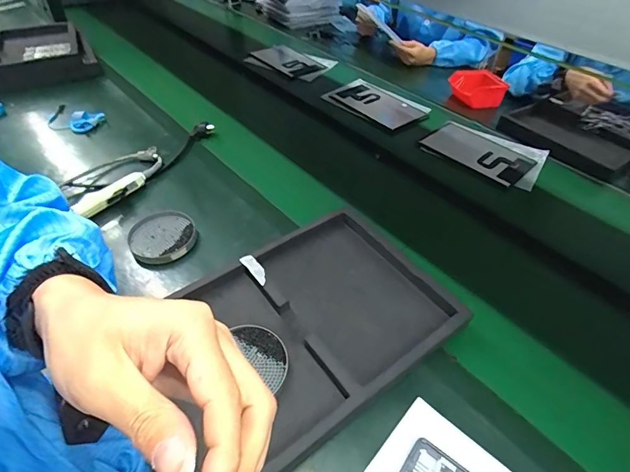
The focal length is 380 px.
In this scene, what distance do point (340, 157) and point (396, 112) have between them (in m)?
0.20

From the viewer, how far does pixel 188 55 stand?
1.41 metres

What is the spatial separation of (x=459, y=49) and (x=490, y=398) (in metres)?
1.23

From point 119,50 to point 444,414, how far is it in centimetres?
150.2

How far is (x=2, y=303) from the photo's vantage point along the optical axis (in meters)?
0.21

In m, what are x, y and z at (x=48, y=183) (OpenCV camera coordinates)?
(-0.230, -0.045, 0.330)

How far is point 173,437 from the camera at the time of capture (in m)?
0.14

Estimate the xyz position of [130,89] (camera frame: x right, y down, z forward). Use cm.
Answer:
(-52.8, -42.0, 109.6)

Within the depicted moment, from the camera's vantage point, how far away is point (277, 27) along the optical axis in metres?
1.59

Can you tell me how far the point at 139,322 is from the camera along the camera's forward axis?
16.7 centimetres

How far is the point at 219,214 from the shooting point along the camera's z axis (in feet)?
2.49

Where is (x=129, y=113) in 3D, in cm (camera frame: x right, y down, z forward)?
(-49.3, -32.4, 101.3)

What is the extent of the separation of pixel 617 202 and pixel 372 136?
573 mm

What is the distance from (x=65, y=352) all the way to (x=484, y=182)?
89.5 cm

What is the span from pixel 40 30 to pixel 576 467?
166.6cm

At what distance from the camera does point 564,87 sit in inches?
40.80

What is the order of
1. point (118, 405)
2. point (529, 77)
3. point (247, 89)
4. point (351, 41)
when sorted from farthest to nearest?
point (351, 41) → point (247, 89) → point (529, 77) → point (118, 405)

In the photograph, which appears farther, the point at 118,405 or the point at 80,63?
the point at 80,63

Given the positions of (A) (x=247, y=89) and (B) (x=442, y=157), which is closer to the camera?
(B) (x=442, y=157)

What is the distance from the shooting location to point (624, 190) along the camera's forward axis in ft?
2.80

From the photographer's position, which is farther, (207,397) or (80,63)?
(80,63)

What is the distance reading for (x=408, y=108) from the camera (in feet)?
3.58

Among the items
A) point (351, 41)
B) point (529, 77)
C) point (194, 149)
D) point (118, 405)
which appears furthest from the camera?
point (351, 41)
